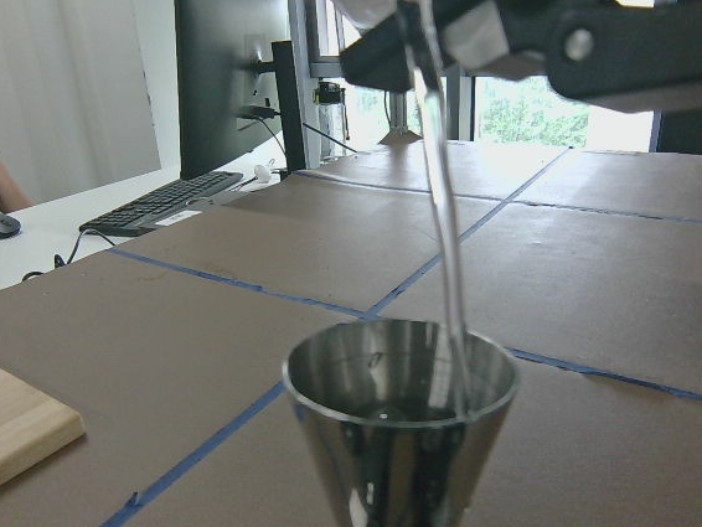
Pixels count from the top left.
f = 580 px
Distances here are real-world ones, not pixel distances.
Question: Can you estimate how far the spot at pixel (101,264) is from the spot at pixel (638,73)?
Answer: 0.678 meters

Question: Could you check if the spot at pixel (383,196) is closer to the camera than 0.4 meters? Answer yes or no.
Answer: No

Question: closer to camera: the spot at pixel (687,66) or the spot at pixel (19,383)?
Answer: The spot at pixel (687,66)

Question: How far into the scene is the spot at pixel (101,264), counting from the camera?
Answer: 0.701 meters

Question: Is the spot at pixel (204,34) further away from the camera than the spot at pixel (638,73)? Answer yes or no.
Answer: Yes

